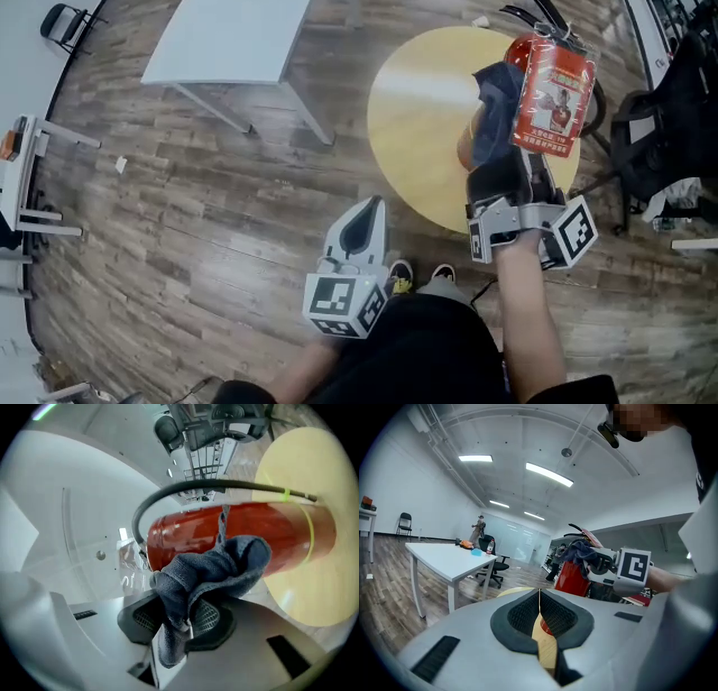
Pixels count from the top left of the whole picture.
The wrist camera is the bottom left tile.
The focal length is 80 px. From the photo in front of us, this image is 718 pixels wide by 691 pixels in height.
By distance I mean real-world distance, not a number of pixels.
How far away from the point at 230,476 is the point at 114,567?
14.421ft

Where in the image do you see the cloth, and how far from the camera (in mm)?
[221,567], 83 mm

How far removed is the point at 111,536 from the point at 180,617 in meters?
3.17

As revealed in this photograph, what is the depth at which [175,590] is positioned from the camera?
3.07 inches

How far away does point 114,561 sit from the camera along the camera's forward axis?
2.36 metres

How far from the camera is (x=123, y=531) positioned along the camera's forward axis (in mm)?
1916

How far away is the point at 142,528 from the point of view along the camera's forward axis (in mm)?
3806

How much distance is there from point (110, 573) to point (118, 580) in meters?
0.41

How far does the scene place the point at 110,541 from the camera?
227.3 cm

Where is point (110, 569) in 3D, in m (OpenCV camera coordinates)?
(-2.118, 0.715, 2.163)

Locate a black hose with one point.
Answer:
(196, 484)

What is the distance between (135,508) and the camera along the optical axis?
3360mm

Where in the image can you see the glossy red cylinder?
(247,531)

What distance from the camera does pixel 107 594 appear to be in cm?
186.8

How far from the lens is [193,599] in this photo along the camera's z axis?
0.260ft

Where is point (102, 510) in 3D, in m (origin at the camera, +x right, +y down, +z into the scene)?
(-2.346, -1.103, 1.993)
